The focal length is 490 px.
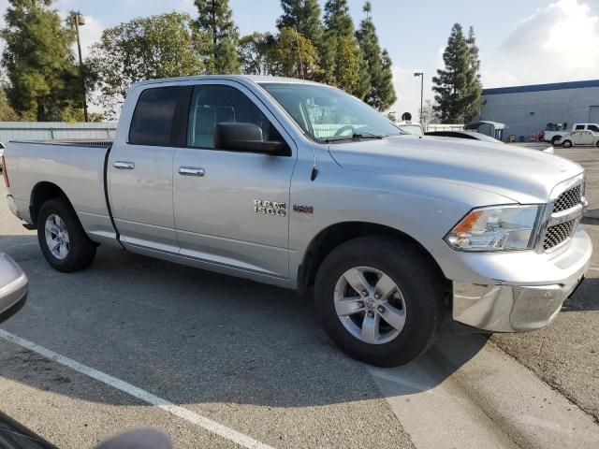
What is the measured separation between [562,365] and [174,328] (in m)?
2.83

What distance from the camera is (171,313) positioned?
4.28 metres

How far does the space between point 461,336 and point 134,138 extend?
3.31 m

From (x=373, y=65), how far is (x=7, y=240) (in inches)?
2182

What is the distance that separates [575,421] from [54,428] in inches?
111

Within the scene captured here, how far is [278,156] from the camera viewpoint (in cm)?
354

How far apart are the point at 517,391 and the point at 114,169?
12.2 feet

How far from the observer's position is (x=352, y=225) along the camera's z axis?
336 cm

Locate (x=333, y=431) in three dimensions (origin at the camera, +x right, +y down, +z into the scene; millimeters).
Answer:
(182, 1105, 2637)

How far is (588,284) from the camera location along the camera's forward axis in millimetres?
4773

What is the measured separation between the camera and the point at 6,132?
25.3 meters

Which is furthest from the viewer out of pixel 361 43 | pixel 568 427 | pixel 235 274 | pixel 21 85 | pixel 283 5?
pixel 361 43

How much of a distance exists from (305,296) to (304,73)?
34.8 m

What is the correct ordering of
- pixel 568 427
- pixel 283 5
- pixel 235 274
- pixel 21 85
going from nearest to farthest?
1. pixel 568 427
2. pixel 235 274
3. pixel 21 85
4. pixel 283 5

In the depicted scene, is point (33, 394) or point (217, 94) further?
point (217, 94)

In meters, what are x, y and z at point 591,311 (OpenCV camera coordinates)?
(2.43, 0.72, 4.13)

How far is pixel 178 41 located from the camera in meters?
29.6

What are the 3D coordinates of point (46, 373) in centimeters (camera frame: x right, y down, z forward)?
(-167, 98, 326)

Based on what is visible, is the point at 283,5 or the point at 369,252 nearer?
the point at 369,252

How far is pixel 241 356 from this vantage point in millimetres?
3465

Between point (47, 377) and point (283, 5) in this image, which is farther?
point (283, 5)

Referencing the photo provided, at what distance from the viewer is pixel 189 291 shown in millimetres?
4852

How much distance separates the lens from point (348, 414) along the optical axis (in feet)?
9.13
